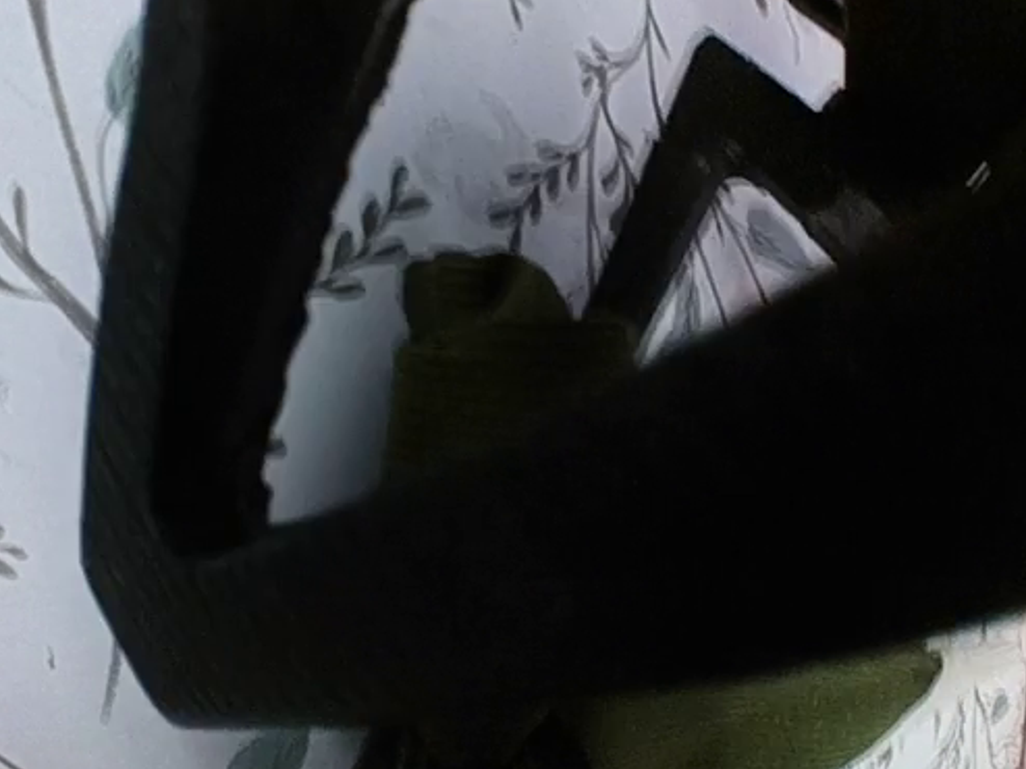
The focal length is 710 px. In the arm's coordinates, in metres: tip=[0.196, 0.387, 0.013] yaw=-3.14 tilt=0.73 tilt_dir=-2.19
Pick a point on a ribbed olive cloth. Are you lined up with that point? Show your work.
Ribbed olive cloth: pixel (690, 761)
Spot straight below the gripper: (469, 703)
Offset right in the picture ~ 0.045 m
Offset up in the picture ~ -0.023 m
Picture right, in the arm's axes = (cos(yaw), sin(yaw)) = (cos(-3.14), sin(-3.14)) = (-1.000, -0.002)
Picture up, in the arm's axes = (-sin(yaw), cos(yaw)) = (0.002, -1.000)
Move = offset right * picture right + offset up * picture up = 0.045 * (-1.000, -0.002) + (-0.023) * (0.002, -1.000) = (-0.045, 0.023) m
Target = tip + move = (0.196, 0.387) + (-0.045, 0.023) = (0.151, 0.410) m
Length of the move = sqrt((-0.045)**2 + 0.023**2) = 0.051 m
Lined up (within 0.02 m)? 0.051 >= 0.02, so no
